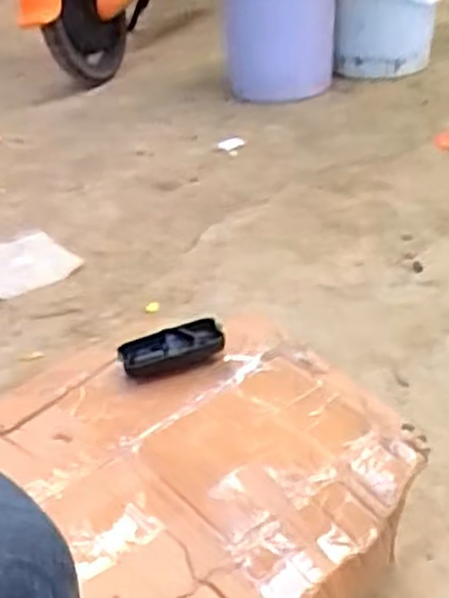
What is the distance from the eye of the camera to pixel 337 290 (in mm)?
1368

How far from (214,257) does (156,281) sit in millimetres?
121

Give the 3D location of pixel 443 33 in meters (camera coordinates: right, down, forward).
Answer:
(0.624, -0.747, 2.493)

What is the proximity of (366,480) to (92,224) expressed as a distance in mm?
1056

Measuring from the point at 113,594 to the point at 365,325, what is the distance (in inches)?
28.92

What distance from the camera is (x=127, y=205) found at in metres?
1.693

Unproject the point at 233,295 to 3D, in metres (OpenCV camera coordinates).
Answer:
(0.014, -0.002, 1.386)

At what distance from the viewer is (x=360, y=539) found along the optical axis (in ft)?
2.195

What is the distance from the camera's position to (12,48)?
2653mm

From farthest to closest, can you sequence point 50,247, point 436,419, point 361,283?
point 50,247, point 361,283, point 436,419

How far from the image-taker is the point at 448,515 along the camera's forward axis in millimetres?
905

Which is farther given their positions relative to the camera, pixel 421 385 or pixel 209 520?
pixel 421 385

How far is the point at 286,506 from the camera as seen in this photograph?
68.1cm

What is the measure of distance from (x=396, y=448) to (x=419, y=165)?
1.092m

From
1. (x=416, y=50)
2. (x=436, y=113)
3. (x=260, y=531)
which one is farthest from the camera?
(x=416, y=50)

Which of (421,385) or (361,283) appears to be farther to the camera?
(361,283)

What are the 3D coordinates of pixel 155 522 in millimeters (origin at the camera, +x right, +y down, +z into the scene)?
(-59, 192, 665)

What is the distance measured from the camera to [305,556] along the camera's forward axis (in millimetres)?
651

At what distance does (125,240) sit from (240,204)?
246mm

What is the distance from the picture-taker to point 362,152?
1.788 metres

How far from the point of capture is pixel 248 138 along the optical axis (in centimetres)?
194.4

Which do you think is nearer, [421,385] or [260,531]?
[260,531]

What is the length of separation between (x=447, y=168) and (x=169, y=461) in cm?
117.9
